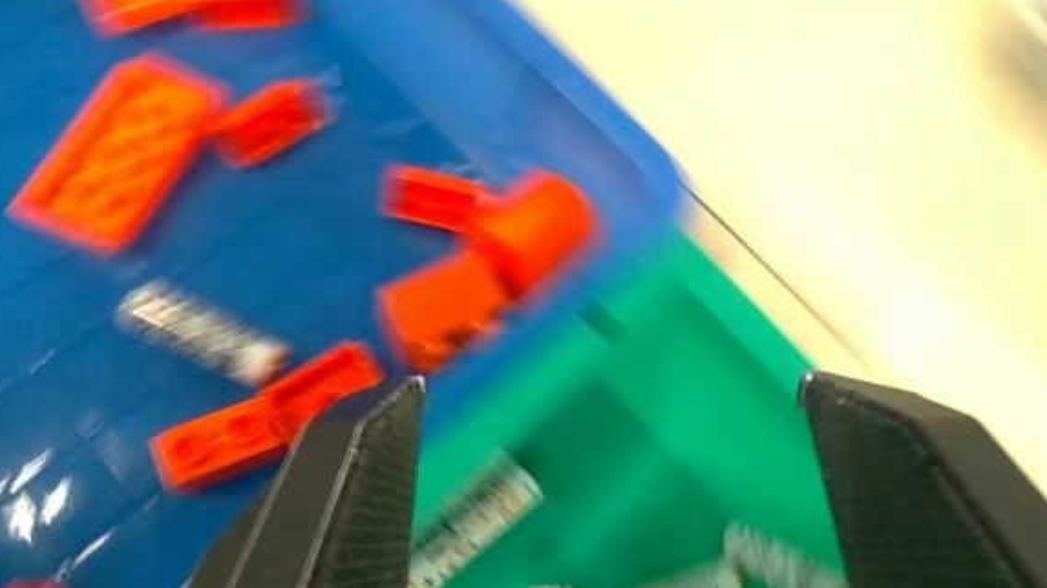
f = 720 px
From the image, the width of the orange brick at pixel (231,441) is estimated at 1.9 cm.
In this image, the depth of the orange brick at pixel (231,441) is roughly 19.8 cm.
The real-world length of the orange brick at pixel (231,441) comes to approximately 3.4 cm.
